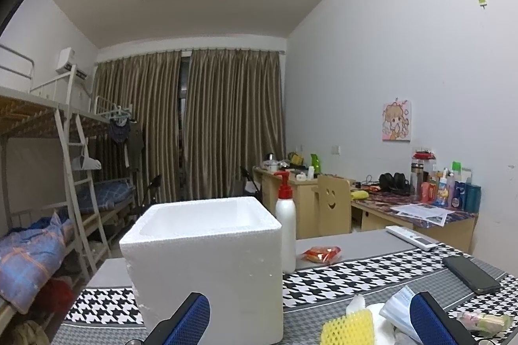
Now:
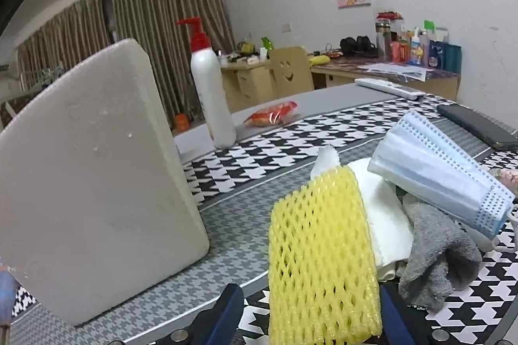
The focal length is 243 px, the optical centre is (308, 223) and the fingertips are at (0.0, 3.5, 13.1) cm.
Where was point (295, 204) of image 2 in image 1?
[338, 325]
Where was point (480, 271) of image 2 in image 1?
out of view
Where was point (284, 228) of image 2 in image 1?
[331, 336]
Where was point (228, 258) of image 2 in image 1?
out of view
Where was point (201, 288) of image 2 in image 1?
out of view
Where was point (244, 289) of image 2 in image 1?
out of view
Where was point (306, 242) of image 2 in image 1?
[342, 344]
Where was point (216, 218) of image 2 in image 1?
[285, 322]
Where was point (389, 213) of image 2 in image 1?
[386, 336]
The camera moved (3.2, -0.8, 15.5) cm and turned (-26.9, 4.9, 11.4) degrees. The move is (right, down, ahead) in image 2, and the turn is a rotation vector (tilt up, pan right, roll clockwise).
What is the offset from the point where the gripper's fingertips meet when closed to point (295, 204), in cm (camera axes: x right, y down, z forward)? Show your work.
In image 1: (338, 325)
Lens distortion: too large to triangulate
Estimated depth ~ 15.7 cm
Right of the camera = (x - centre x) * depth / focal length = (295 - 308) * 15.7 / 243 = -0.8 cm
Down from the camera = (y - centre y) * depth / focal length = (204 - 223) * 15.7 / 243 = -1.2 cm
Offset = (right, down, depth) - fingertips = (-0.8, -1.2, 15.7) - (0.0, 3.5, 13.1) = (-0.8, -4.7, 2.6) cm
Would closing now pinch that exact spot? no
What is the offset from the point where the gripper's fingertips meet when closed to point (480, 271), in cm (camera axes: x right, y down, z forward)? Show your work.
In image 1: out of view, so can't triangulate
Estimated depth ~ 14.0 cm
Right of the camera ~ 12.4 cm
Down from the camera ~ 3.5 cm
Offset = (right, down, depth) - fingertips = (12.4, 3.5, 14.0) - (0.0, 3.5, 13.1) = (12.4, 0.0, 0.9) cm
Would closing now pinch that exact spot? no
